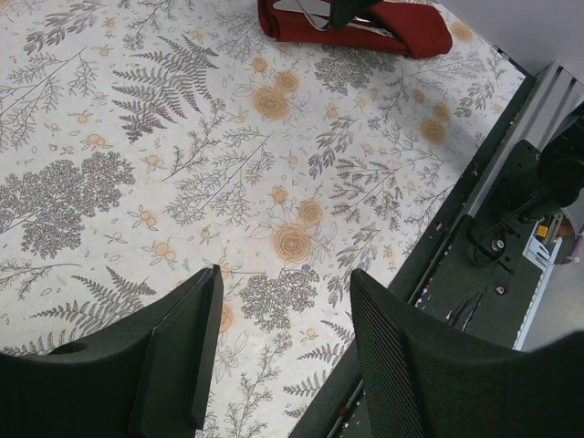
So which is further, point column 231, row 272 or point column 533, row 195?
Point column 533, row 195
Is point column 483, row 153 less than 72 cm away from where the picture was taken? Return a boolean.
True
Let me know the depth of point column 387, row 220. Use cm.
45.0 cm
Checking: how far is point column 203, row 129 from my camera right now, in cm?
42.4 cm
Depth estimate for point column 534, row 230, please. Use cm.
50.9 cm
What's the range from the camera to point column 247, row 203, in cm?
40.8 cm
